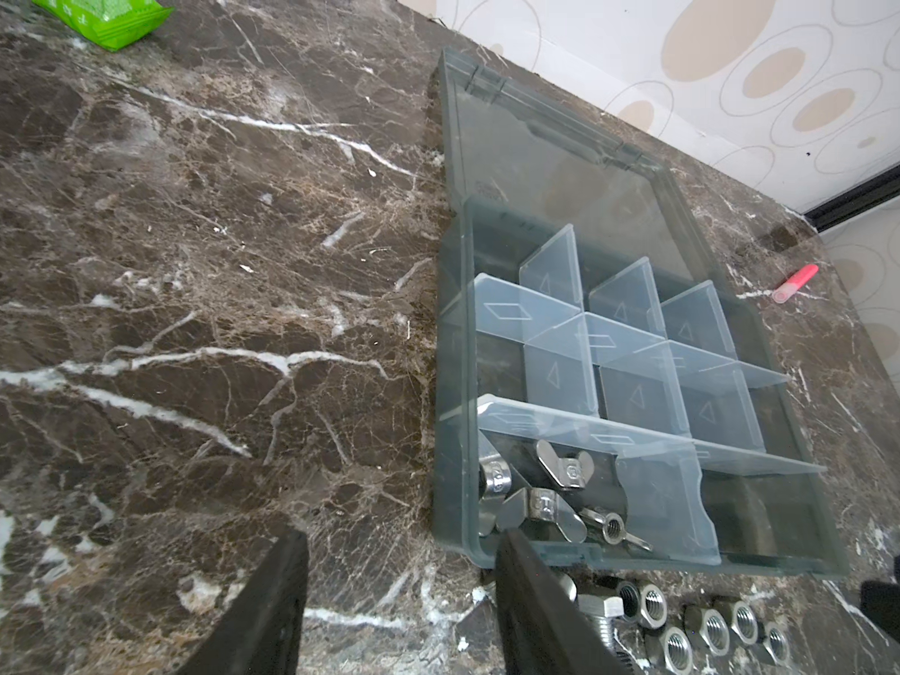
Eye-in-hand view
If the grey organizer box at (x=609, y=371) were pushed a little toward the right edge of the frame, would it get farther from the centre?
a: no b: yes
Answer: b
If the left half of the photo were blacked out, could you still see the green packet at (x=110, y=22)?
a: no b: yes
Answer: a
